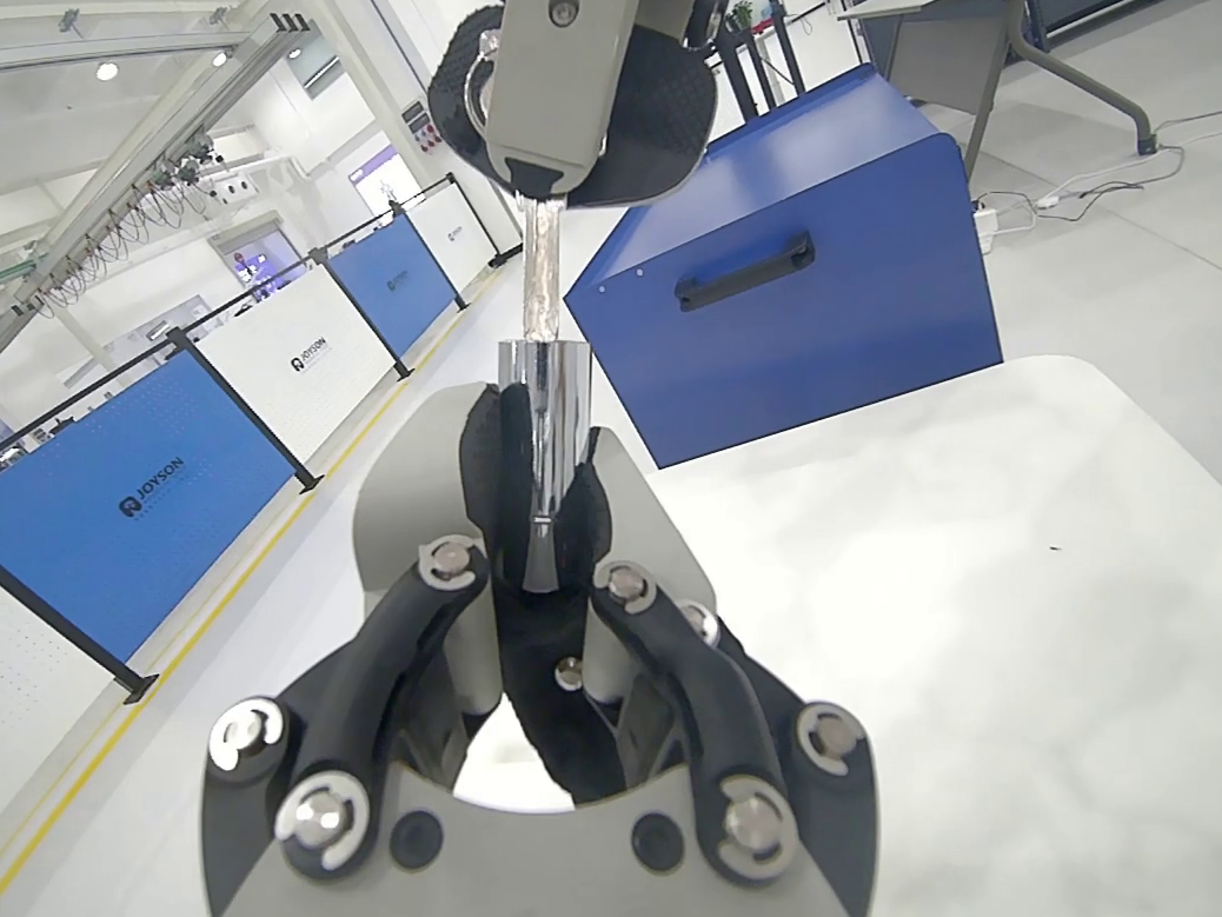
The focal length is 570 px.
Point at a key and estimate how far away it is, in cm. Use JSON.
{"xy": [544, 279], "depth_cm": 11.6}
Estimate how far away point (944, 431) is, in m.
0.496
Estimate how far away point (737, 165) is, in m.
0.845
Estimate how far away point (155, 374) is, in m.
3.120
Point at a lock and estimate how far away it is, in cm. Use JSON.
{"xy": [544, 403], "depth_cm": 10.8}
